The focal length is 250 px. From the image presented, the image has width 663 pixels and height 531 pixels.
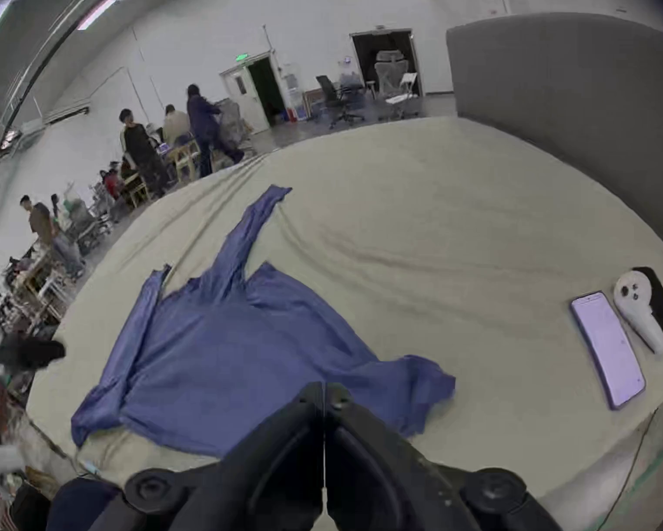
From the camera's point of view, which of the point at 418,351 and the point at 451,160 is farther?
the point at 451,160

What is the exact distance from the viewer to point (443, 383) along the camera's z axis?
0.22 metres

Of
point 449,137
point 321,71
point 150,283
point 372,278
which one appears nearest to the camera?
point 372,278

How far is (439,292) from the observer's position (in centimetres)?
31.4

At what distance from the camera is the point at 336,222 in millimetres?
506

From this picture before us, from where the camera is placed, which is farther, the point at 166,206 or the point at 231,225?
the point at 166,206

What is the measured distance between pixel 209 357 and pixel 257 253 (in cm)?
24.0

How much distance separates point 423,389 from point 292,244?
35.8 cm

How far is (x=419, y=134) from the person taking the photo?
2.945ft

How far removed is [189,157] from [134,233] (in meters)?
3.58

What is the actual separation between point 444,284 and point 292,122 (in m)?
6.91

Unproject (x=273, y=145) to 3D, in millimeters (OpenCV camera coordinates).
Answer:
(-1054, -2217, 4132)

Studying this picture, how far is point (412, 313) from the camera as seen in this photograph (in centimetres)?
30.2

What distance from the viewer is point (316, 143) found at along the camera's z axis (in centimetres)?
111.1

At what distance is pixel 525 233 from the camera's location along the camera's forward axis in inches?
13.75

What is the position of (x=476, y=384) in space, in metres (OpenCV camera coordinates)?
(0.157, 0.126, 0.216)

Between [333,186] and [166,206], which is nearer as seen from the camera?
[333,186]

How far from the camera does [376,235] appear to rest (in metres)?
0.44

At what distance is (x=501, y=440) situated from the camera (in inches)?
6.43

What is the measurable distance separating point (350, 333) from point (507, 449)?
22.9 centimetres

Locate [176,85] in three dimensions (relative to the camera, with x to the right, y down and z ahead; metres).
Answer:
(-4.225, -5.071, 4.756)

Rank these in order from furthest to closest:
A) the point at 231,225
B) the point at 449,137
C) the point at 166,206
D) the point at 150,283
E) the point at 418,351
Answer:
the point at 166,206, the point at 449,137, the point at 231,225, the point at 150,283, the point at 418,351

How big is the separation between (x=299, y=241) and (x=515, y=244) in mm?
400
